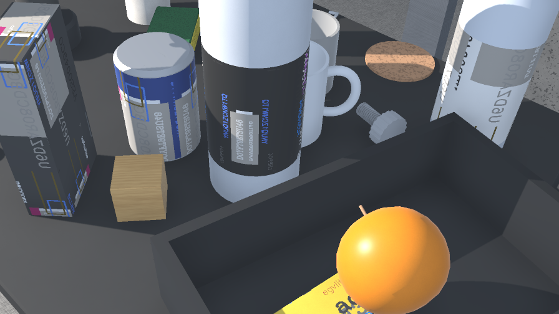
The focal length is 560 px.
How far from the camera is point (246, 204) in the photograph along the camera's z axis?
0.431 m

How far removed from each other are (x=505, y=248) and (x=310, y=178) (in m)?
0.193

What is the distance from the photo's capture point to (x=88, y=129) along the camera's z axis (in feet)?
1.785

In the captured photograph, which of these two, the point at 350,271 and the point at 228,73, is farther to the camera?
the point at 228,73

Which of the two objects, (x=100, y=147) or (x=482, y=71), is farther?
(x=100, y=147)

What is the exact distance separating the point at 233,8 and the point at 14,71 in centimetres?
16.4

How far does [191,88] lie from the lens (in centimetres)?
53.1

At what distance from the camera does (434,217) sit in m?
0.524

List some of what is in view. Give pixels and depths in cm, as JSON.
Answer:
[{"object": "bolt", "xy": [382, 123], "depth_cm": 57.6}, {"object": "coaster", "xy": [400, 61], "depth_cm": 71.5}, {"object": "can", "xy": [158, 94], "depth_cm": 50.8}, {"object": "cube", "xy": [139, 187], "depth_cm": 48.4}]

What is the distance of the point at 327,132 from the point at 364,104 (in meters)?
0.049

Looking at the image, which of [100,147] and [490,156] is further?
[100,147]

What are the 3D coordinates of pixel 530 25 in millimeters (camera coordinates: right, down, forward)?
(202, -105, 453)

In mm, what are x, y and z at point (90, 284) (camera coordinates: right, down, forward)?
(-154, 104, 461)

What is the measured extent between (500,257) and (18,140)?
1.366 feet

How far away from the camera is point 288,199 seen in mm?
451

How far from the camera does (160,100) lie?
0.513m

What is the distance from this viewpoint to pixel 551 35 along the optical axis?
61.34 inches

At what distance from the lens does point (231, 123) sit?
0.466 m
